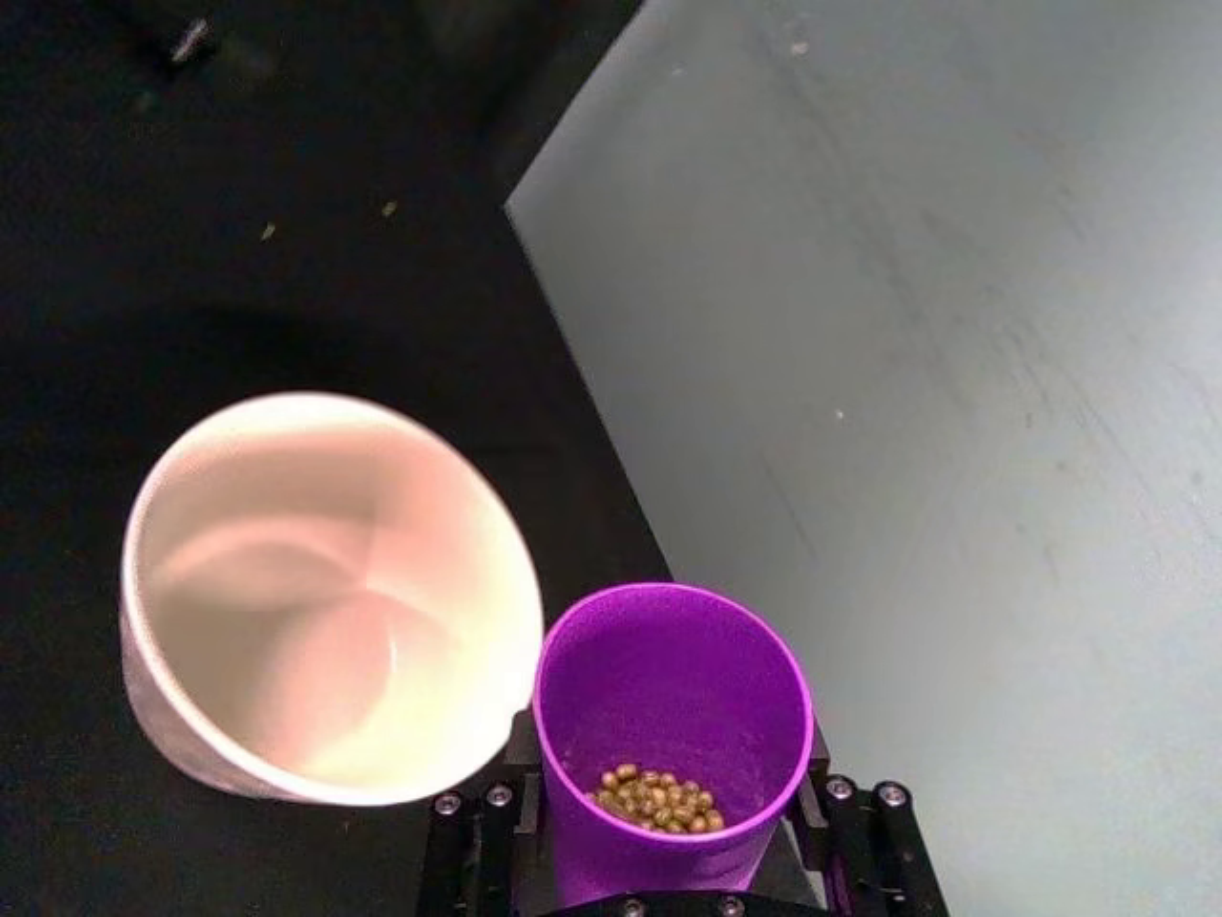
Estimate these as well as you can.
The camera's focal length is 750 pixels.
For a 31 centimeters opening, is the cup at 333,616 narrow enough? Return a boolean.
True

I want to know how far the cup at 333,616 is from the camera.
Looks like 28.9 centimeters.

